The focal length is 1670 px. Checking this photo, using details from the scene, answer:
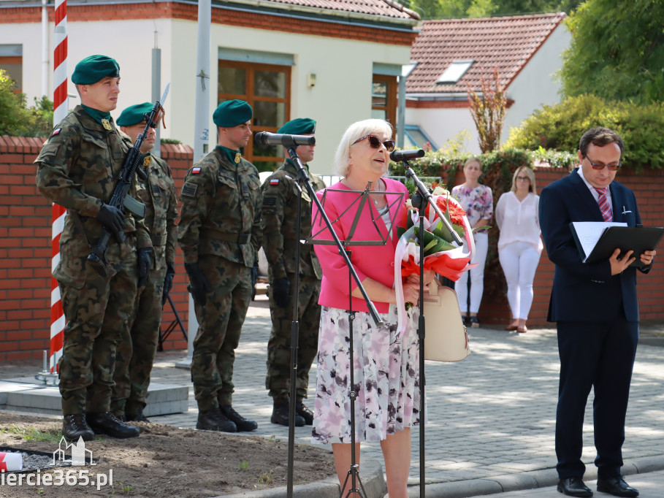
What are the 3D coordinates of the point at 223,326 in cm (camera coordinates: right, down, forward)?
(-76, 54, 1176)

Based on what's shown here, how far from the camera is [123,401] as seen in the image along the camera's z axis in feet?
36.9

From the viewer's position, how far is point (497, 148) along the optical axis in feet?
82.4

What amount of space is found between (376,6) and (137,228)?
2603 centimetres

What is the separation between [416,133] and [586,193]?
4580 centimetres

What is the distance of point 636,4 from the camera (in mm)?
28802

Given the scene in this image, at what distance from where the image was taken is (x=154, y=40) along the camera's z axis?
30225mm

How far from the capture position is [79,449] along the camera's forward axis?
9.55 meters

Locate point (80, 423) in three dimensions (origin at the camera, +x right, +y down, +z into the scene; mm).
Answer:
(-1557, 1084, 10339)

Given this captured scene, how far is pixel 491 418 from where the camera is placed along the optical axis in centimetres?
1343

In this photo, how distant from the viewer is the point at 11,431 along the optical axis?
412 inches

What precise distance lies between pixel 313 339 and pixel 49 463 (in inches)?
141

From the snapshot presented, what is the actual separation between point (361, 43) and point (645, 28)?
7832mm

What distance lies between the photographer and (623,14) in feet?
96.2

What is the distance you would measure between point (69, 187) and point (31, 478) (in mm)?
1969

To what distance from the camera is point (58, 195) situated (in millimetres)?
9923

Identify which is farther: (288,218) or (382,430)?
(288,218)

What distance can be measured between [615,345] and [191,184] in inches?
128

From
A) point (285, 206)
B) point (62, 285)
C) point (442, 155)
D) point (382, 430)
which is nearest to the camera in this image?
point (382, 430)

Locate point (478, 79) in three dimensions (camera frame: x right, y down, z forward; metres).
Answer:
(4.65, -5.38, 53.15)

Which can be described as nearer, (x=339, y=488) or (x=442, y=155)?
(x=339, y=488)

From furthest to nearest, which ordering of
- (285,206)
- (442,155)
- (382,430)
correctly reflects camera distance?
(442,155), (285,206), (382,430)

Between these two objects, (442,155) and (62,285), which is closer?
(62,285)
